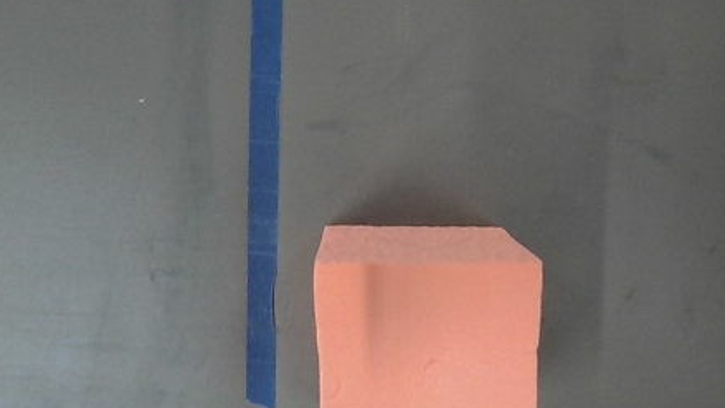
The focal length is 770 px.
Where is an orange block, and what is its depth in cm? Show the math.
Pixel: (426, 311)
Endpoints: (319, 357), (535, 357)
Size in the image = 535 - 319 = 216 px
True size ≈ 5.6 cm
Depth = focal length · true size / size in the image = 770 · 5.6 / 216 = 20.0 cm
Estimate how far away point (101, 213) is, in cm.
25.3
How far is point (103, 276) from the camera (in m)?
0.26
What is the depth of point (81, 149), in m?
0.25
